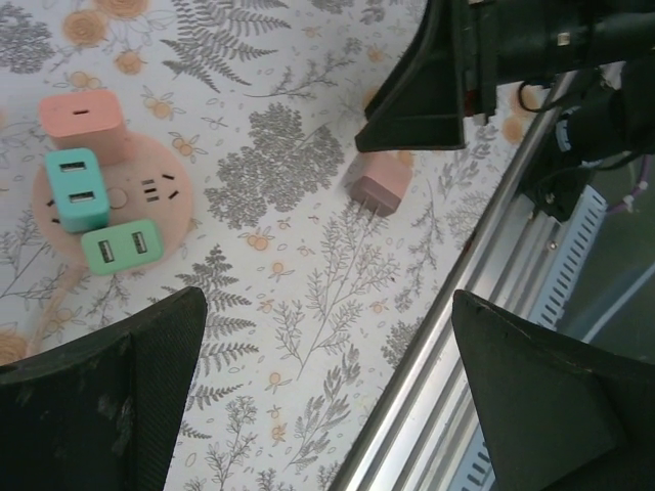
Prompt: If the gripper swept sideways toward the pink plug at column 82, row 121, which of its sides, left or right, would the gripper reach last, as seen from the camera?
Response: Left.

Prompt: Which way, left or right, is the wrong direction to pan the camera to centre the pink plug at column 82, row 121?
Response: Right.

